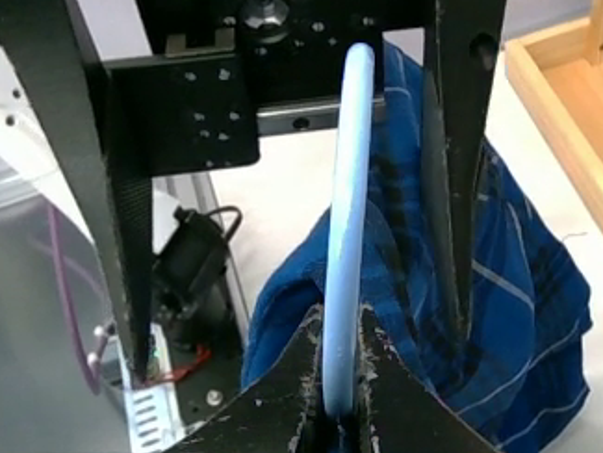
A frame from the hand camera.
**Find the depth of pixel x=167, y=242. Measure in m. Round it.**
~0.60 m

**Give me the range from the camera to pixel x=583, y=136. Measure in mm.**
~699 mm

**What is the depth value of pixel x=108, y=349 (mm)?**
~725 mm

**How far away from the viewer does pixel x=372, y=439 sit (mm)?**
~83 mm

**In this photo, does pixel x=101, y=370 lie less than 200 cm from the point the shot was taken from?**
yes

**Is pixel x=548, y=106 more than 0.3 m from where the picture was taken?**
yes

